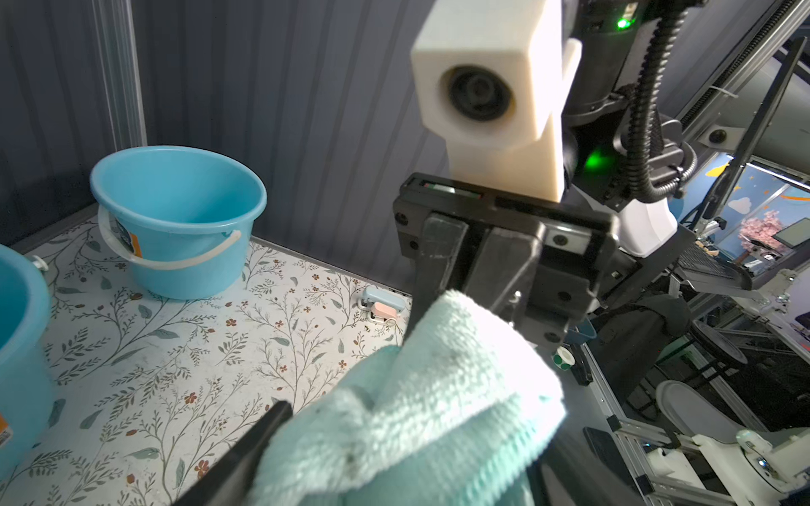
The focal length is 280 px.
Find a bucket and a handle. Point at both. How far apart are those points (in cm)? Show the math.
Bucket: pixel (181, 199), depth ≈ 51.8 cm
Handle: pixel (178, 264), depth ≈ 41.0 cm
Offset in the image plane ≈ 13.4 cm
Depth offset = 51.8 − 41.0 = 10.8 cm
Distance = √(offset in the image plane² + depth offset²) = √(13.4² + 10.8²) = 17.2 cm
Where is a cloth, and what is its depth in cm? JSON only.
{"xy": [451, 394], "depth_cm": 6.5}
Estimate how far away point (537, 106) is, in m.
0.071
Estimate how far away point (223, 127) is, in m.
0.590
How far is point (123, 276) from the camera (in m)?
0.489
